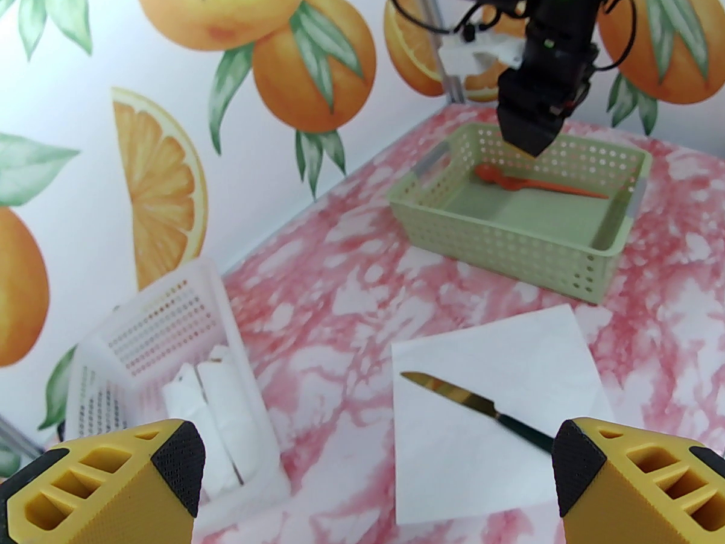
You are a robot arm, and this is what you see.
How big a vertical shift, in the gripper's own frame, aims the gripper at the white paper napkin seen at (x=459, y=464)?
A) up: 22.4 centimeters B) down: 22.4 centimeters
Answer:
B
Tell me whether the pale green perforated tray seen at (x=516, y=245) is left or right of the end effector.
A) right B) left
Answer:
A
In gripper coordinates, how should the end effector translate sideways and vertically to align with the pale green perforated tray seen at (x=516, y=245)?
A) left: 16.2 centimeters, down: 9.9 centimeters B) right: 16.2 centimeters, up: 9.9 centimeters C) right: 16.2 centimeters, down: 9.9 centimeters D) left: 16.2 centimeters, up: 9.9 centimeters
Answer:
C
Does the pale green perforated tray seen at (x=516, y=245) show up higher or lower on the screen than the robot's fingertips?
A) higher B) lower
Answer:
A
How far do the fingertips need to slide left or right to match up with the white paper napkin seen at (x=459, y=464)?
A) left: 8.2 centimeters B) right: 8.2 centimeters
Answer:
B
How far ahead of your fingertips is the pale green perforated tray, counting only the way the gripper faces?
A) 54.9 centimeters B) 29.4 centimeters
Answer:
B
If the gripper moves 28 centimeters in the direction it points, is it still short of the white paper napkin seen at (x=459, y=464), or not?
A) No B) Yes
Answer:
A
